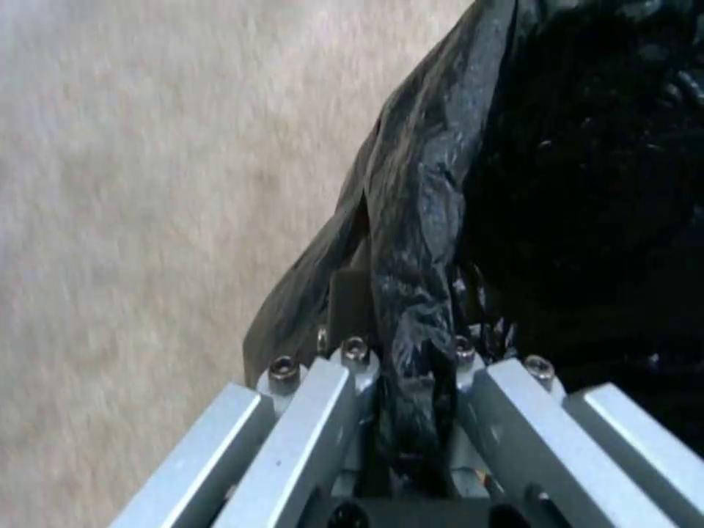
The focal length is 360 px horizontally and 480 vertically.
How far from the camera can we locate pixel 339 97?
0.473 metres

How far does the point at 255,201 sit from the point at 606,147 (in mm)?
317

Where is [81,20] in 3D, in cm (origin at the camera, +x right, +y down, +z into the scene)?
(-29.1, -19.3, 37.7)

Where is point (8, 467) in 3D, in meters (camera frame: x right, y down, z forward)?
(-0.263, 0.118, 0.269)

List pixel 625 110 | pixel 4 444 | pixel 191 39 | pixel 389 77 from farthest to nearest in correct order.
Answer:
pixel 389 77 > pixel 191 39 > pixel 4 444 > pixel 625 110

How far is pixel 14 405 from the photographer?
0.915ft

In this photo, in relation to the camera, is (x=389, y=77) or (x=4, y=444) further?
(x=389, y=77)

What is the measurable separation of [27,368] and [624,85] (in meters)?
0.436

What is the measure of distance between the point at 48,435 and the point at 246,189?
23.6 centimetres

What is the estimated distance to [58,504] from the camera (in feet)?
0.894

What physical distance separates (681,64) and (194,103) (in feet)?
1.346

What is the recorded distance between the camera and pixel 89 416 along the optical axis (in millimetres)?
293

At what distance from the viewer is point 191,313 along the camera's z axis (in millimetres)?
342

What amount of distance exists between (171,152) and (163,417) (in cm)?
20.2

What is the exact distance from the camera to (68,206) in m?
0.328

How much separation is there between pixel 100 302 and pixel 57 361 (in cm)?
4.6

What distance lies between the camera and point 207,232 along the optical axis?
367 millimetres

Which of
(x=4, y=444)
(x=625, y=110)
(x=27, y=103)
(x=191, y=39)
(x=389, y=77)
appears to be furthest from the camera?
(x=389, y=77)

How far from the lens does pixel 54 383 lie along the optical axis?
291 millimetres

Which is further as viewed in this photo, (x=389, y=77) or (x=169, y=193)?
(x=389, y=77)

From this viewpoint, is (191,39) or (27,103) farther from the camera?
(191,39)

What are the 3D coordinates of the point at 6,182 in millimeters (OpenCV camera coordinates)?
(-311, -53, 316)

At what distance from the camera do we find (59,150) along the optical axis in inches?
13.30
